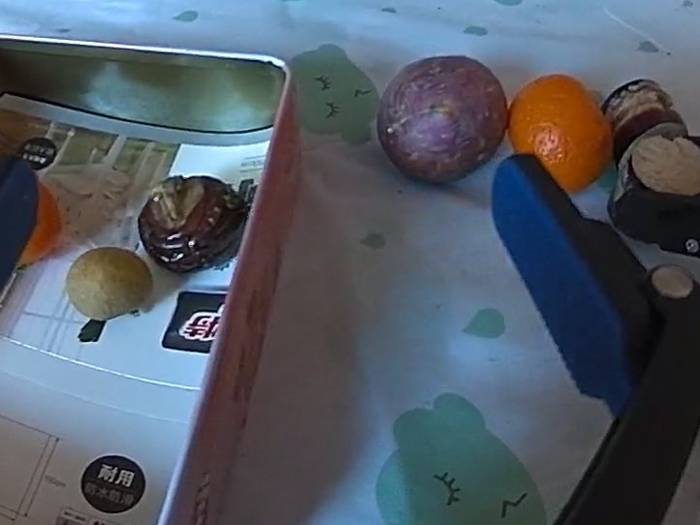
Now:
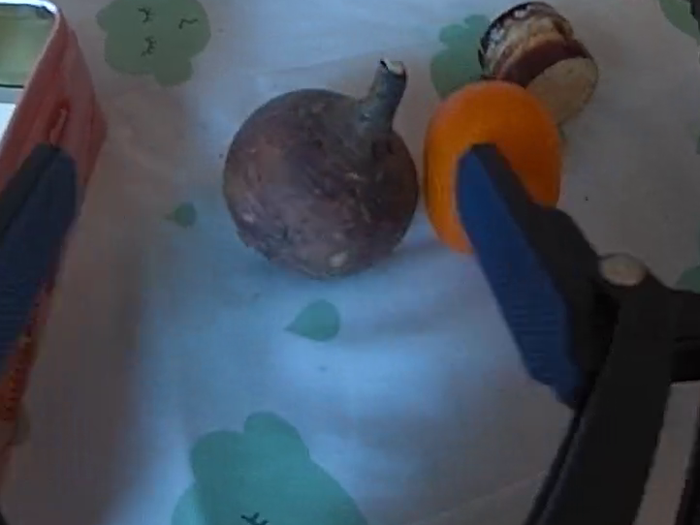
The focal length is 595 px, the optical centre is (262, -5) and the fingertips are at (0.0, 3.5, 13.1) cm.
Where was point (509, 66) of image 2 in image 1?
[621, 127]
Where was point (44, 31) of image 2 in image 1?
[272, 82]
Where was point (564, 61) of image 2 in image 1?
[662, 125]
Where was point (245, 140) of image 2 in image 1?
[419, 185]
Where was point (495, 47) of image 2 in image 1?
[612, 113]
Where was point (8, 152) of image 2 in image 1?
[270, 176]
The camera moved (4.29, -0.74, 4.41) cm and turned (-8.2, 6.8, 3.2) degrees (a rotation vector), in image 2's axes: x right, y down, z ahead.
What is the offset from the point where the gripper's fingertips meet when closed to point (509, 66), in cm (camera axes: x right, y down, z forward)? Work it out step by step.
Match in image 1: (621, 127)
Lens distortion: too large to triangulate
Estimated depth ≈ 17.7 cm
Right of the camera ≈ 7.9 cm
Down from the camera ≈ 2.3 cm
From the fingertips = (right, down, depth) − fingertips = (7.9, 2.3, 17.7) − (0.0, 3.5, 13.1) = (7.9, -1.2, 4.6) cm
Between the fingers? no
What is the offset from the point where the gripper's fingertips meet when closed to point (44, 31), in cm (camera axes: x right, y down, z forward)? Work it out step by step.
Match in image 1: (272, 82)
Lens distortion: small
Corrected for the turn = (272, 82) rotated by (8.2, -6.8, -3.2) degrees = (204, -2)
Disparity in x = 204 − 44 = 160 px
Pixels from centre = 204 − 262 = -58 px
Depth = (focal length × move right − pixels from centre × move ahead) ÷ disparity = (595 × 4.29 − (-58) × 4.41) ÷ 160 = (2552.55 − (-255.78)) ÷ 160 = 2808.33 ÷ 160 = 17.6 cm
Right of the camera ≈ -6.8 cm
Down from the camera ≈ 1.1 cm
From the fingertips = (right, down, depth) − fingertips = (-6.8, 1.1, 17.6) − (0.0, 3.5, 13.1) = (-6.8, -2.4, 4.5) cm
Between the fingers? no
